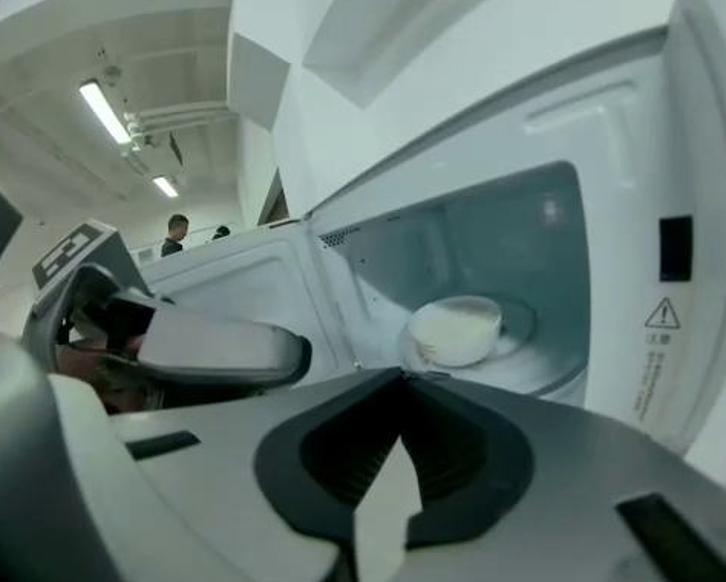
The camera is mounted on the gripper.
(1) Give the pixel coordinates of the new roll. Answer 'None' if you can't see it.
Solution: None
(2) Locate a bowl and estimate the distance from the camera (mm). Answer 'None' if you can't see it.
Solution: 457,328, 219 mm
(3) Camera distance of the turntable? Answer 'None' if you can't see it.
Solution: Approx. 228 mm.
